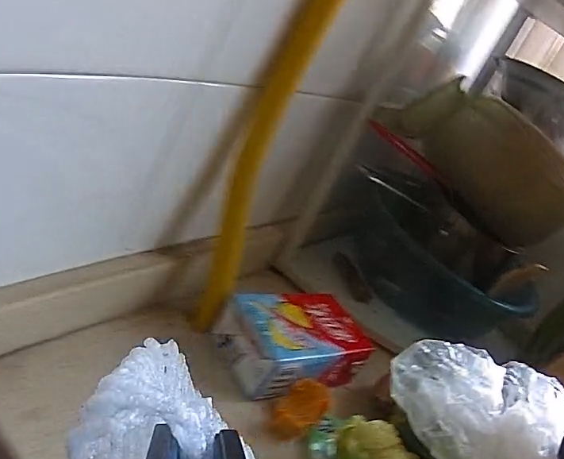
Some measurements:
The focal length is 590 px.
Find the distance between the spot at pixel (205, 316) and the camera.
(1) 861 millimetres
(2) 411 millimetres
2
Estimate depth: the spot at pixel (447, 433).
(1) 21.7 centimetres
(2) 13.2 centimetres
1
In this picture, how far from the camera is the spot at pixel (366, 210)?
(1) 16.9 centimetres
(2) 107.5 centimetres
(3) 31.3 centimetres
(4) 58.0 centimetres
4
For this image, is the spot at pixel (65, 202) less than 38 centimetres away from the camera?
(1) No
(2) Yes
2
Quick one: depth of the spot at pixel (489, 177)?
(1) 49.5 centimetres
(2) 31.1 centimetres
1
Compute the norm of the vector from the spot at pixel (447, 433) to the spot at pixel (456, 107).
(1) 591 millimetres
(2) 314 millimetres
2
